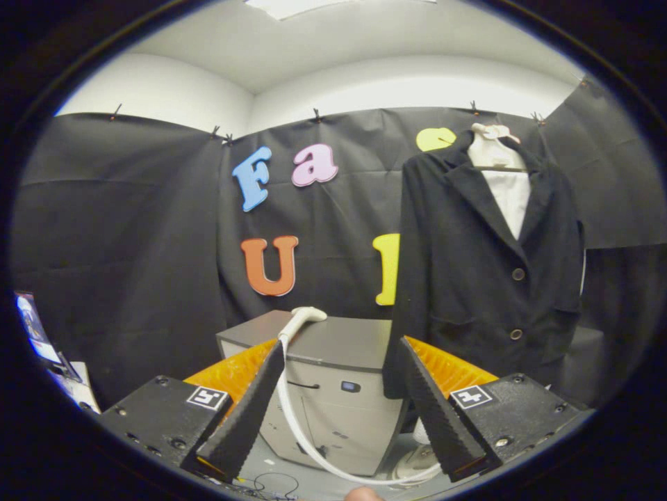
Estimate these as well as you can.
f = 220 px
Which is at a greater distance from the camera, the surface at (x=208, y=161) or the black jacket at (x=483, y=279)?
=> The surface at (x=208, y=161) is deeper.
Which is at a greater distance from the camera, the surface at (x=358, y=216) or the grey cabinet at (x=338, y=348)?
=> The surface at (x=358, y=216) is deeper.
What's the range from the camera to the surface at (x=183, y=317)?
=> Looks like 80.5 centimeters.
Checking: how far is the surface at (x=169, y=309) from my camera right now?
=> 74.9 centimeters or so.
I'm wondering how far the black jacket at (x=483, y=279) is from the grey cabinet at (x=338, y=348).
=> Close to 36.1 centimeters.
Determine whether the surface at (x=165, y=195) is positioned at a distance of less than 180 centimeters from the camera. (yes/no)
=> yes
